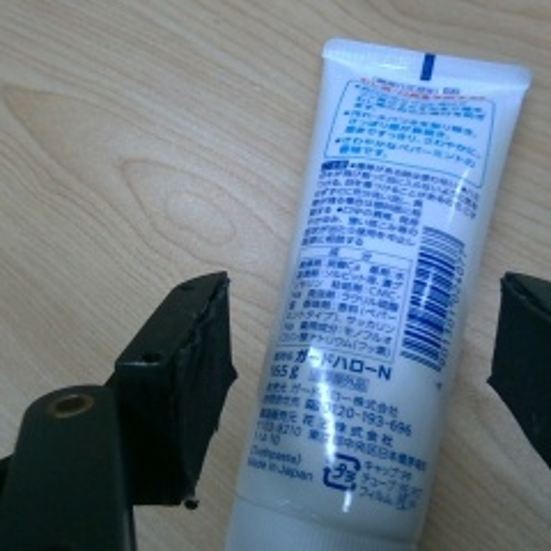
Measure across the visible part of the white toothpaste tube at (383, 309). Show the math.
True size ≈ 4.2 cm
Opposite edges: (283, 289), (463, 325)
Size in the image = √((463 - 283)² + (325 - 289)²) = 184 px
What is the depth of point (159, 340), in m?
0.072
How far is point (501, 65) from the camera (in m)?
0.147
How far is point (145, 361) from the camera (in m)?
0.067
